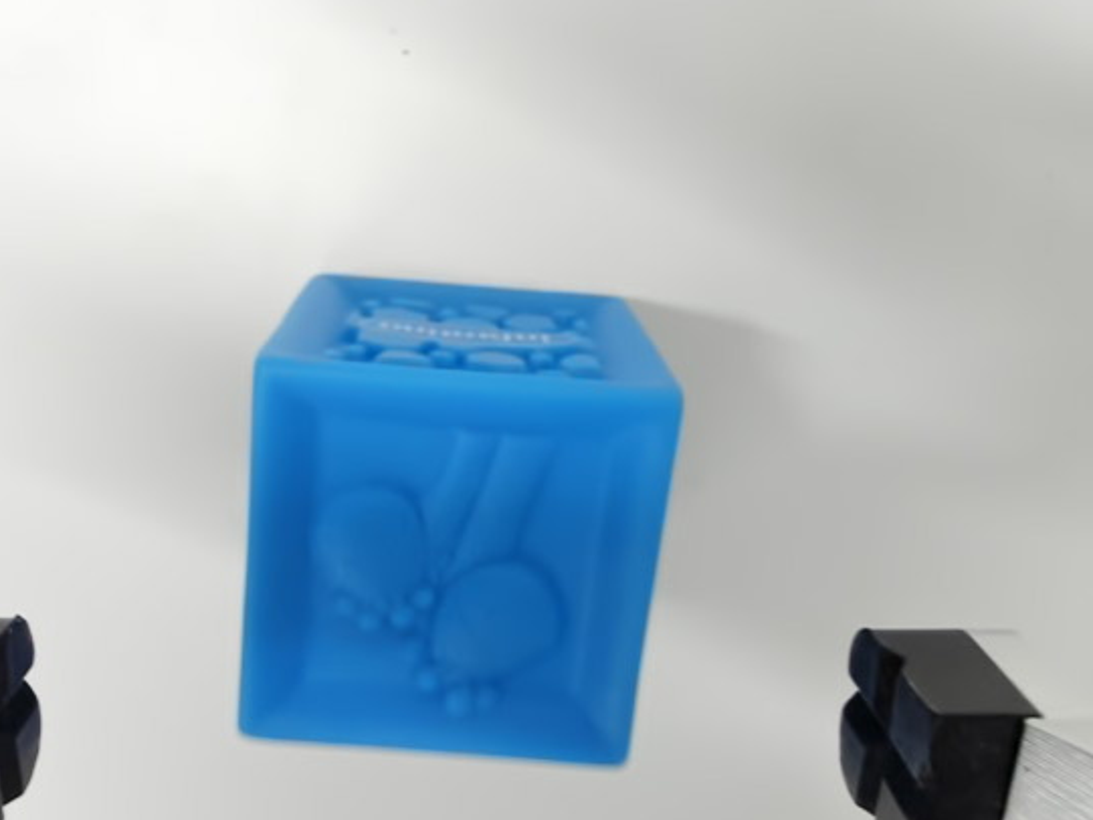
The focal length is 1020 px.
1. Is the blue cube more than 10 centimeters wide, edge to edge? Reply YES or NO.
NO
